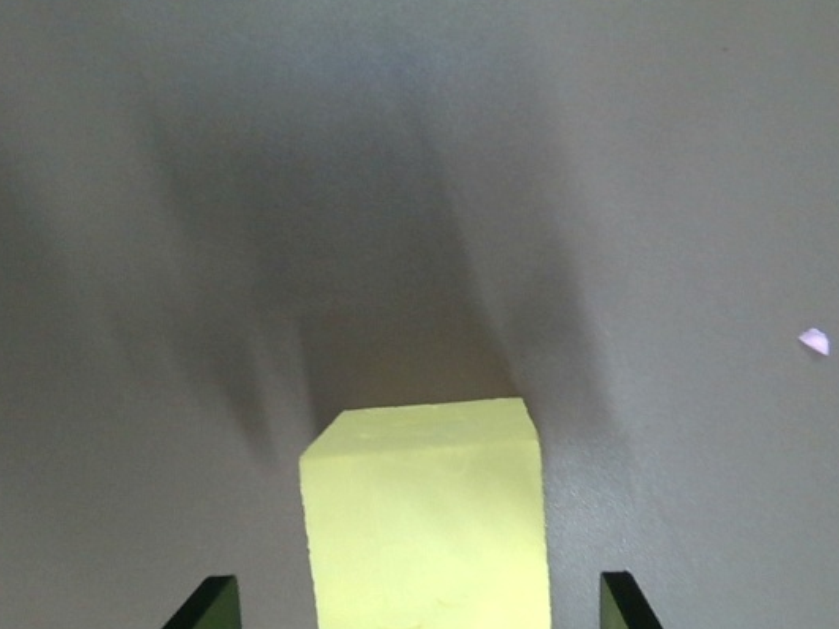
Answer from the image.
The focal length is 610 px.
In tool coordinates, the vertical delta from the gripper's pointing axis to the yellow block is 2.6 cm up.
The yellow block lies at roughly 15.5 cm from the camera.
